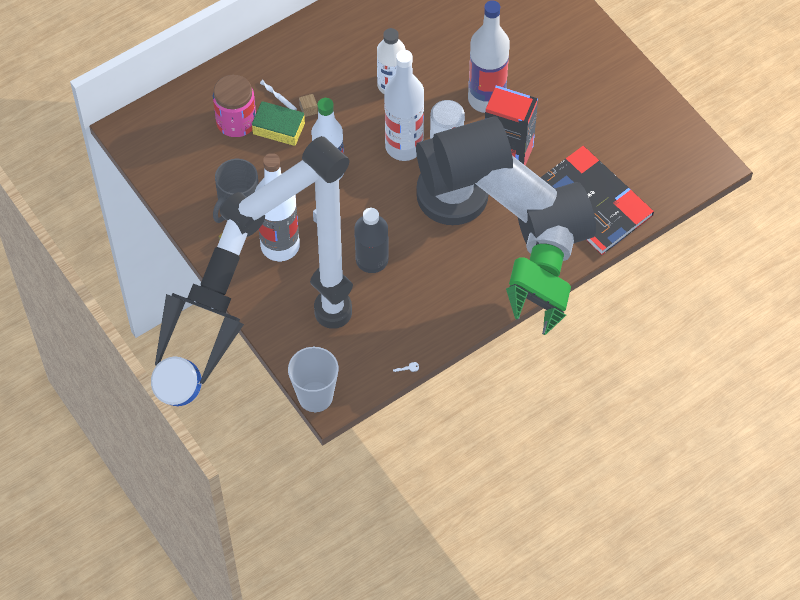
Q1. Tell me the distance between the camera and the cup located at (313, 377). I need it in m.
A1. around 3.83 m

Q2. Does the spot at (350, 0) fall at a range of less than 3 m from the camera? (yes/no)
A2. no

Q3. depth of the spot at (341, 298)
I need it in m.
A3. around 3.82 m

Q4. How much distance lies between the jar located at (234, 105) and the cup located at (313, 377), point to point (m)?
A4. around 0.58 m

